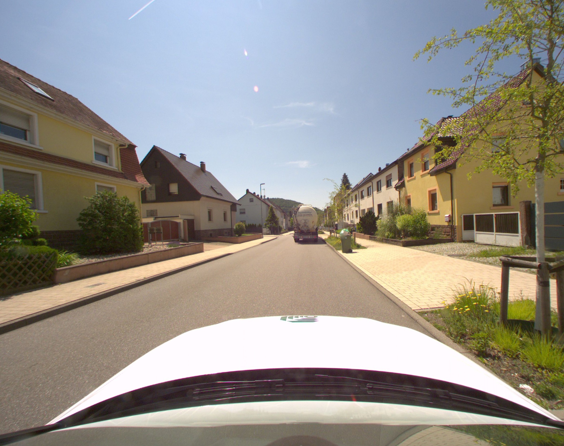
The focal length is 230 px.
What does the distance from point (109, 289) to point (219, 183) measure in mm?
30807

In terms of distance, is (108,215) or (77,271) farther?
(108,215)

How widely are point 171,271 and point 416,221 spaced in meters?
14.0

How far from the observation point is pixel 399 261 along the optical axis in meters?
8.69

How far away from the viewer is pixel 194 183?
2503cm

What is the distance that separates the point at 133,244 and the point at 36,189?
13.4 feet

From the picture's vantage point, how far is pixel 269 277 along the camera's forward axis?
7.13 meters

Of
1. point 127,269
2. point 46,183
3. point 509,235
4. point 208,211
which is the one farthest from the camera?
point 208,211

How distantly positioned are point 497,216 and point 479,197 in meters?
3.07

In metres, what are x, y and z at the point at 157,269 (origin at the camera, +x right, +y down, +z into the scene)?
(-4.57, 1.69, 8.71)

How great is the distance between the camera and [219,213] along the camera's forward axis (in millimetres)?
28005

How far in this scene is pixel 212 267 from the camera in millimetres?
9608

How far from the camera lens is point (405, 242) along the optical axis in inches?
531

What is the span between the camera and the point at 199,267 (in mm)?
9679

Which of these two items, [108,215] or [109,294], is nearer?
[109,294]

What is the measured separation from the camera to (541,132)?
7.94 feet

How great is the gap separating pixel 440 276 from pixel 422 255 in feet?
13.3

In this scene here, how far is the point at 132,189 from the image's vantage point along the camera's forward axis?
15.2 m

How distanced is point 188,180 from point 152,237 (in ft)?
26.8

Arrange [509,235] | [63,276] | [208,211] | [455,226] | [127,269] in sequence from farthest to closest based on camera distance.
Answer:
[208,211]
[455,226]
[509,235]
[127,269]
[63,276]

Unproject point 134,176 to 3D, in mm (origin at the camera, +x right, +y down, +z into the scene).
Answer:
(-9346, -2897, 15337)

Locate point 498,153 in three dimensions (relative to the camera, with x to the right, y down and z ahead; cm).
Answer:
(275, -87, 276)

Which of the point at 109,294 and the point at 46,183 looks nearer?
the point at 109,294
